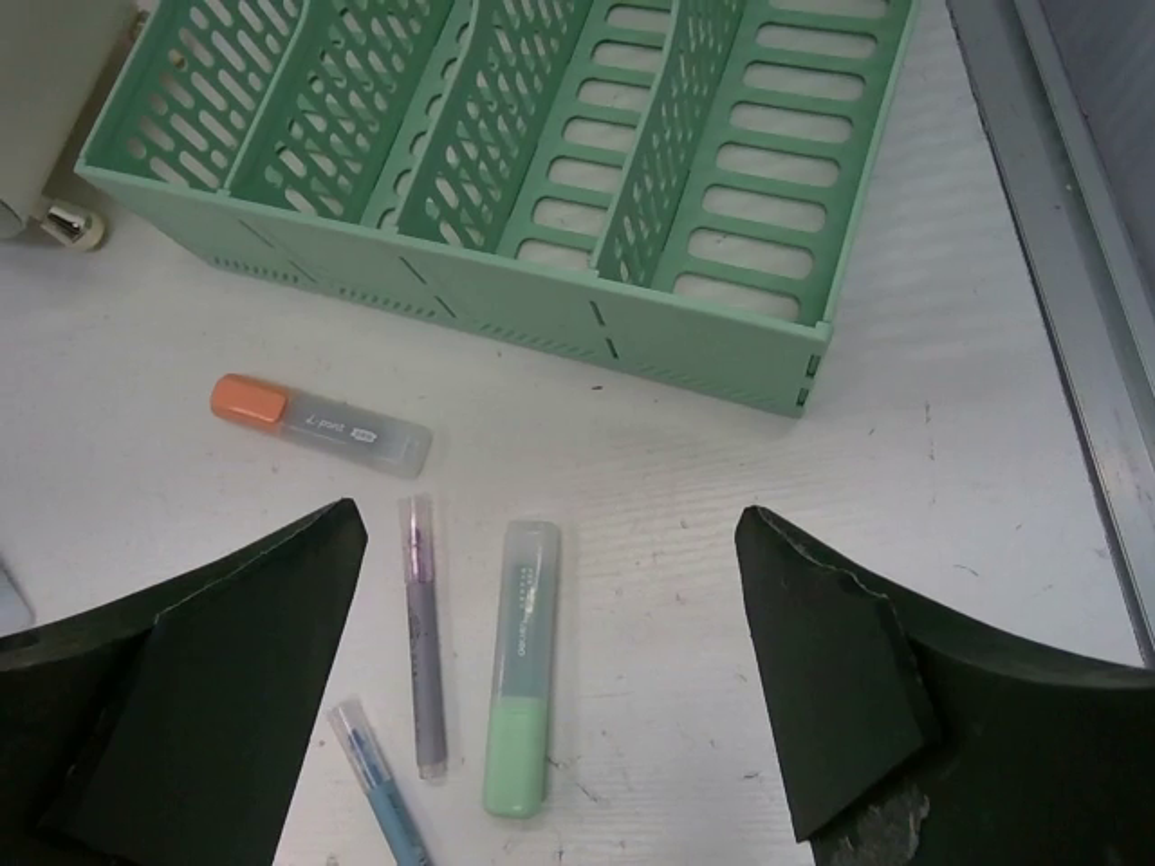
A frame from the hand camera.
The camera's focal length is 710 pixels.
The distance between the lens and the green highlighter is 291 mm.
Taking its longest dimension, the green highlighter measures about 118 mm.
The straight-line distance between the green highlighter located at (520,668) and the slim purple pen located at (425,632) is 49 mm.
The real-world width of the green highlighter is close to 24 mm.
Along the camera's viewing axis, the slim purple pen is 311 mm out.
